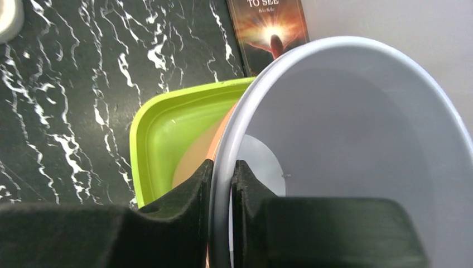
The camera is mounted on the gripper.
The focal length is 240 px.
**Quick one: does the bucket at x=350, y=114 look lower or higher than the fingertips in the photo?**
Higher.

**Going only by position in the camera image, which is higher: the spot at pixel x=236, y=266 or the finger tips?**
The finger tips.

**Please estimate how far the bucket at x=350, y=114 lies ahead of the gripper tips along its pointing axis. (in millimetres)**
66 millimetres.

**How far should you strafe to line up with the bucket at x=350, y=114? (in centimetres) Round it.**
Right by 11 centimetres.

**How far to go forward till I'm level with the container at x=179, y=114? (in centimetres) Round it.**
20 centimetres.

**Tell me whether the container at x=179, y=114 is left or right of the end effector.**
Left.

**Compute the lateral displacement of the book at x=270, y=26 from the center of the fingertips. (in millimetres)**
Right by 78 millimetres.

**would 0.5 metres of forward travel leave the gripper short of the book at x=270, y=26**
No.

